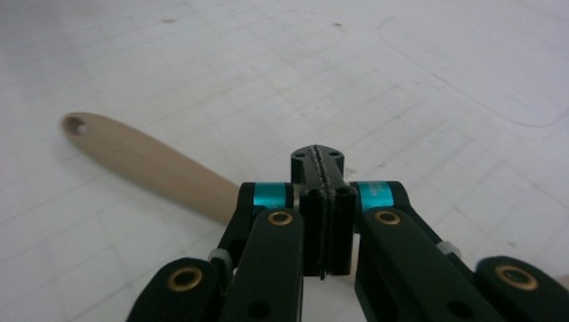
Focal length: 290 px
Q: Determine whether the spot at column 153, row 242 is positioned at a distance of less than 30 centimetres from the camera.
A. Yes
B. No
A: A.
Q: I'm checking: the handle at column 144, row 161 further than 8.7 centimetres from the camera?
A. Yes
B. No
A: A.
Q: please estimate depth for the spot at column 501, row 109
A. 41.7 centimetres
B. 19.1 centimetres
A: B.
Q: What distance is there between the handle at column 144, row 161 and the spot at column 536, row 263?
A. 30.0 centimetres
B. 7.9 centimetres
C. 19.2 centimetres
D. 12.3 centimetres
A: C.
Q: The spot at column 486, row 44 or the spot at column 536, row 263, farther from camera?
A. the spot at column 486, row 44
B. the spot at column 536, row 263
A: A.
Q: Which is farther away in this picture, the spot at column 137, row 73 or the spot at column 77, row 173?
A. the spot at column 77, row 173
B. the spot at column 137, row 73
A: B.
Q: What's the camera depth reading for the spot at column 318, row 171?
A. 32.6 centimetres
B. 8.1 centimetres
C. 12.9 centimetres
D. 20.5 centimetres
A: B.
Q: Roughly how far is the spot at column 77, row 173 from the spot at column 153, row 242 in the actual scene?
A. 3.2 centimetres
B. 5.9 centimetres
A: B.
